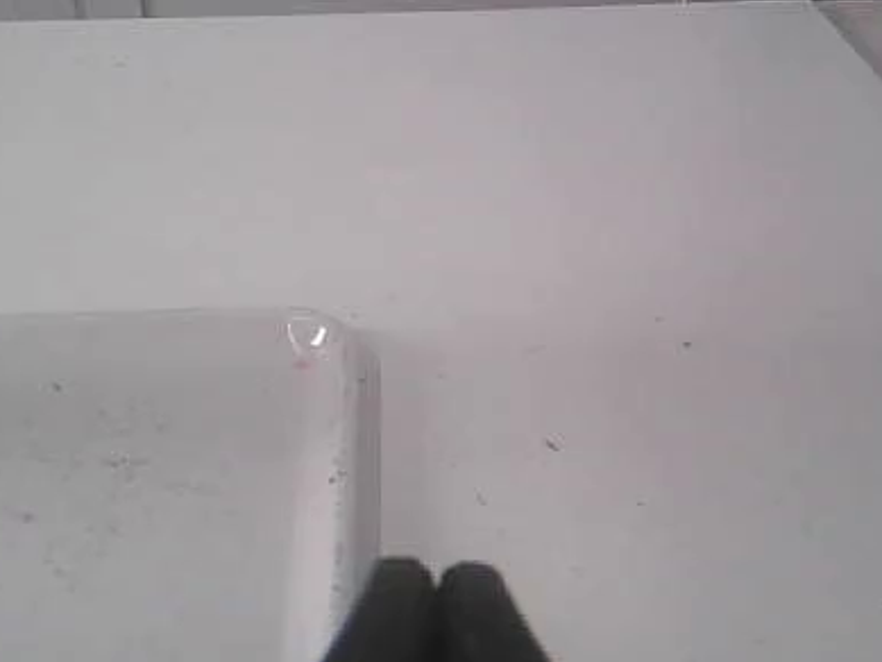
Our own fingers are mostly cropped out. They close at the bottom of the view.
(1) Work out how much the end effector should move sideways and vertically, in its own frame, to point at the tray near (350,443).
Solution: The gripper should go 2.4 centimetres to the left and 8.7 centimetres down.
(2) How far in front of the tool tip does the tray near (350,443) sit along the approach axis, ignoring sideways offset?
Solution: 23.3 centimetres in the pointing direction.
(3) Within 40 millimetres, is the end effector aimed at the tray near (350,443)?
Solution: no
